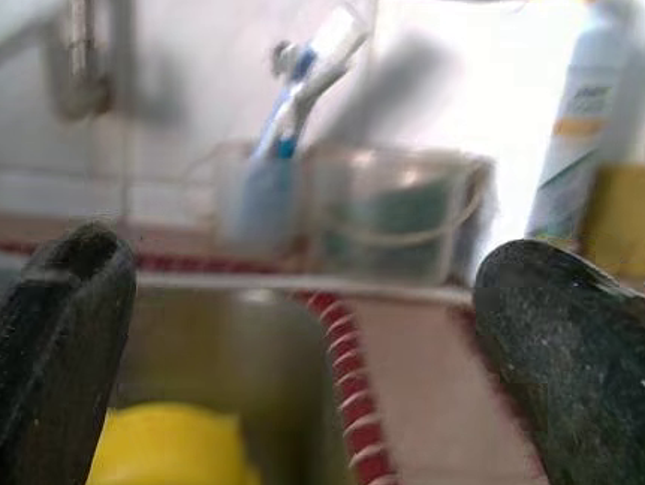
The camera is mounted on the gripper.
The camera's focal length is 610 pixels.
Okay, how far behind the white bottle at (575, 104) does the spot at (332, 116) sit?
0.09 meters
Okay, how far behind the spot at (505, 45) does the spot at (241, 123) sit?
0.06 meters
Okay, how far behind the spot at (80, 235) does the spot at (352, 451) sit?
0.19 meters
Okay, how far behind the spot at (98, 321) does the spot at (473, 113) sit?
0.37 meters
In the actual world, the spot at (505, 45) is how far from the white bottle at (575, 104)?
0.06 meters
